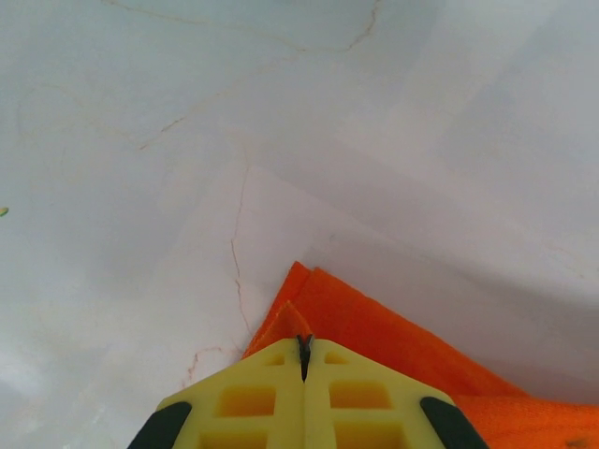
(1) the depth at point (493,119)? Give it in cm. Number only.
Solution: 17.0
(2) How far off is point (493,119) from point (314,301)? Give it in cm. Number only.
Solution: 11.8
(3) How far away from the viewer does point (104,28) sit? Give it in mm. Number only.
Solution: 176
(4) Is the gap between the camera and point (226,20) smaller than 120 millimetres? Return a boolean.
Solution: false
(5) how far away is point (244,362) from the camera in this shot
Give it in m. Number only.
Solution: 0.079
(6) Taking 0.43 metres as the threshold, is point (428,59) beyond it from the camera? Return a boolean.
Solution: false
